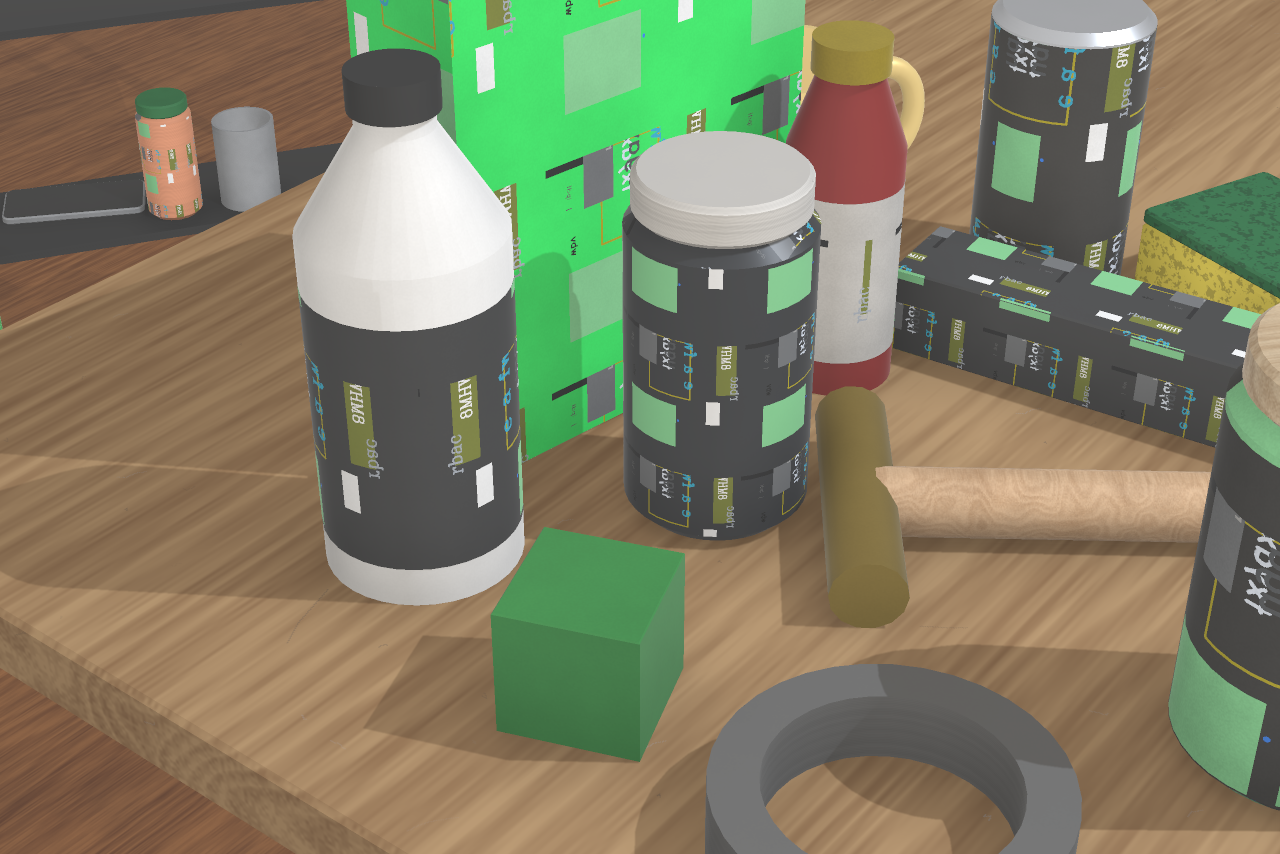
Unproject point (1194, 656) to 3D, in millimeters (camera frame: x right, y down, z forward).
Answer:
(165, 68, 597)

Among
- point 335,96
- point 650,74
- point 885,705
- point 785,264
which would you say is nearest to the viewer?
point 885,705

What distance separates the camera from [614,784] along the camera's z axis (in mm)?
608

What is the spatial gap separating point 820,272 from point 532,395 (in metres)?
0.12

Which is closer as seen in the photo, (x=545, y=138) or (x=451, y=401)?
(x=451, y=401)

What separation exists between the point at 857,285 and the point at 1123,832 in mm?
253

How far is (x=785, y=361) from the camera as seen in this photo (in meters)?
0.67

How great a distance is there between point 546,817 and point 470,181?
197 millimetres

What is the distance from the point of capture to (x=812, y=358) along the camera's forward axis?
2.272ft

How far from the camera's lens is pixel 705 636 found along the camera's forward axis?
667 millimetres

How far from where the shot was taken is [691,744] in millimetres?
623

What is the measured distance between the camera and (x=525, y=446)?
0.75 m

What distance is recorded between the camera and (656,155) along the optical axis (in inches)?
26.41

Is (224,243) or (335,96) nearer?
(224,243)

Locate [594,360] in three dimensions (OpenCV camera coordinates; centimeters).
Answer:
(-1.7, -2.5, 75.7)

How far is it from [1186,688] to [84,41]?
3109 mm

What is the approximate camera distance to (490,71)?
2.170 ft

